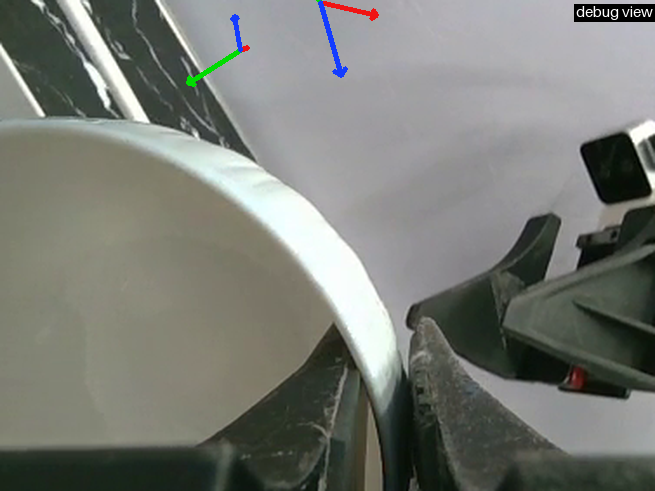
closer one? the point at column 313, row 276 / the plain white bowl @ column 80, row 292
point at column 313, row 276
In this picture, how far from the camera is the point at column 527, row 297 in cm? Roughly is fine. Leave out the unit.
28
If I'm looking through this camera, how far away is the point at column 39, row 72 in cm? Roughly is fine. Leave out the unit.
37
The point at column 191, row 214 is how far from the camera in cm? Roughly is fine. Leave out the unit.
12
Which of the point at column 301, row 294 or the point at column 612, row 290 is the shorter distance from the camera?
point at column 301, row 294
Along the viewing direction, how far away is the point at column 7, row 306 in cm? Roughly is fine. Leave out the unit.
13
